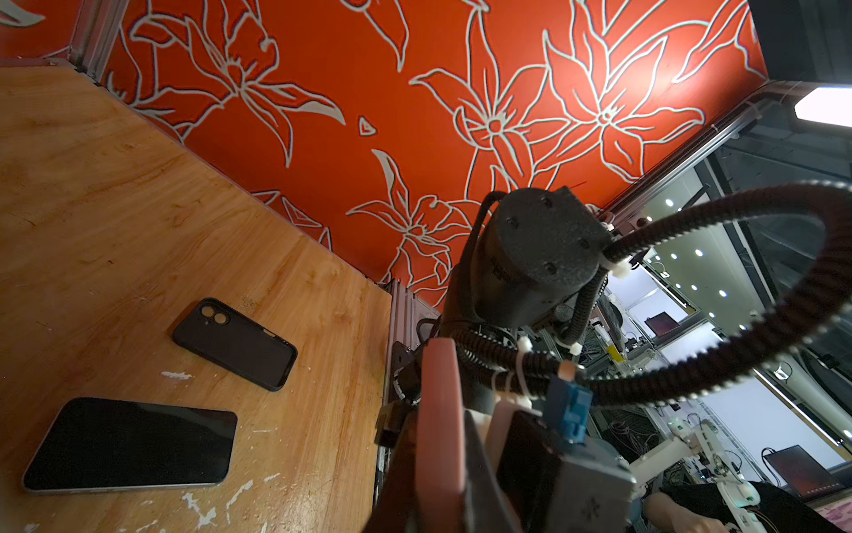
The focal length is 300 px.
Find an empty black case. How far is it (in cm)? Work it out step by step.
Pixel: (234, 344)
Opposite edges: (223, 367), (248, 318)
Apparent size = sqrt((248 - 223)^2 + (367 - 318)^2) = 55 px
Actual size: about 7.5 cm
Distance from the camera = focal length * actual size / apparent size = 300 * 7.5 / 55 = 40.9 cm
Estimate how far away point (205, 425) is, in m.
0.335
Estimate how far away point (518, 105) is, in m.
0.647
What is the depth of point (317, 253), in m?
0.674
